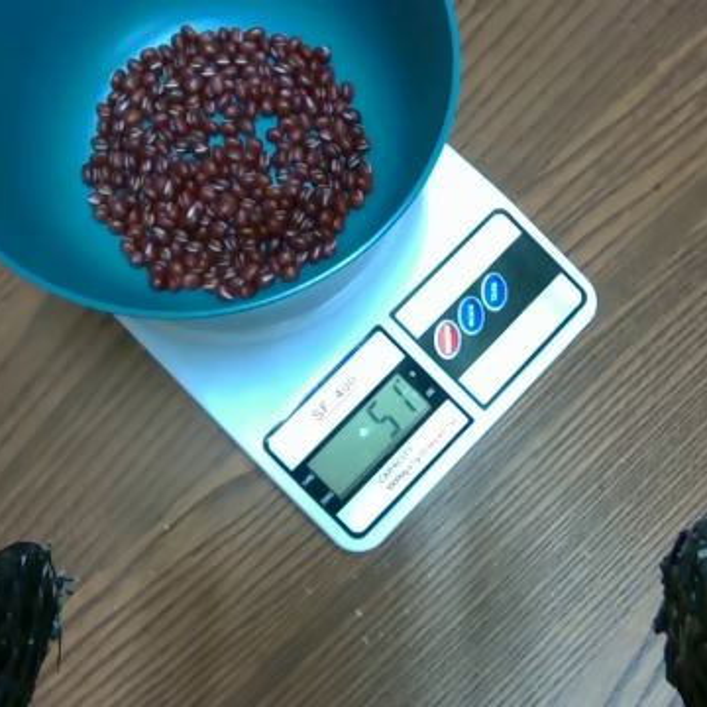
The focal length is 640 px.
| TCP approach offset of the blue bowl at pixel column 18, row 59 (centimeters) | 18.2 |
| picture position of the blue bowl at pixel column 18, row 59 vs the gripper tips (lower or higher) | higher |
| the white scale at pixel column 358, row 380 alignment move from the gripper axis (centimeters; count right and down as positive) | [-0.4, 5.1] |
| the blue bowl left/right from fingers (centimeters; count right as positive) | -12.6 |
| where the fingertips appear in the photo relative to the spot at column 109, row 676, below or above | above |
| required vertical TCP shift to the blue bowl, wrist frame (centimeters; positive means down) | -6.8 |
